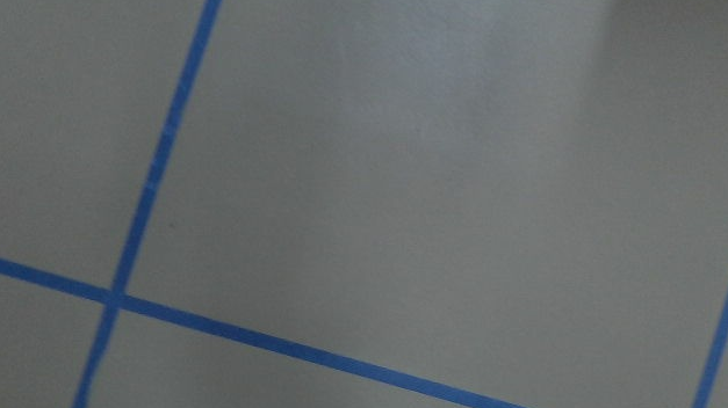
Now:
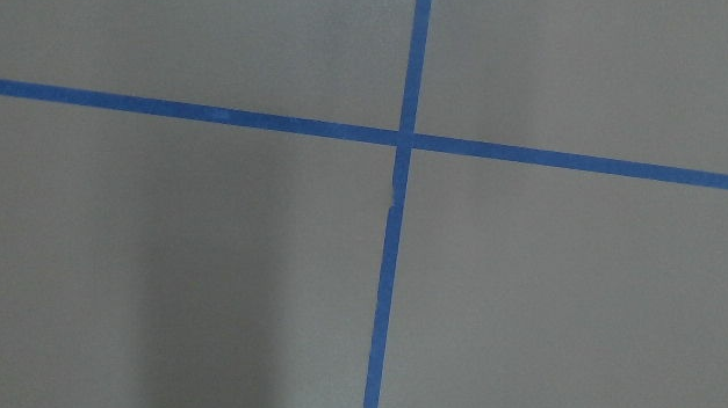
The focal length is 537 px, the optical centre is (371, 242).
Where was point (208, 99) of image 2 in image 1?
[508, 396]
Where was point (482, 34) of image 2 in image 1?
out of view
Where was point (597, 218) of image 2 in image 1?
out of view
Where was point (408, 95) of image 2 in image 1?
out of view
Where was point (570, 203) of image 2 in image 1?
out of view
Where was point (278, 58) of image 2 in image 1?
[578, 367]
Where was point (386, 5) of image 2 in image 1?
[684, 333]
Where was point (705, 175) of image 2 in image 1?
out of view
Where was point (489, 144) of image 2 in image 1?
out of view
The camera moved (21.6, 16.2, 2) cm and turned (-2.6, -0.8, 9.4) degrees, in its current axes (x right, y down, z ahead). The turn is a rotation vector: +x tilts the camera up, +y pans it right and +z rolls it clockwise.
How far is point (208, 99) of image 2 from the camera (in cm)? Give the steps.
Same point in image 1: (508, 396)
Lens distortion: small
With the camera's turn undone = (508, 396) rotated by (2.6, 0.8, -9.4) degrees = (536, 346)
Parallax in x = 536 - 208 = 328 px
Pixels from centre = 536 - 371 = 165 px
Depth = (focal length * move right - pixels from centre * move ahead) / parallax = (537 * 21.6 - 165 * 2) / 328 = (11599.2 - 330) / 328 = 11269.2 / 328 = 34.4 cm
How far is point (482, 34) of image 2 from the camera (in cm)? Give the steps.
Same point in image 1: out of view, so can't triangulate
Estimated depth: about 35.0 cm
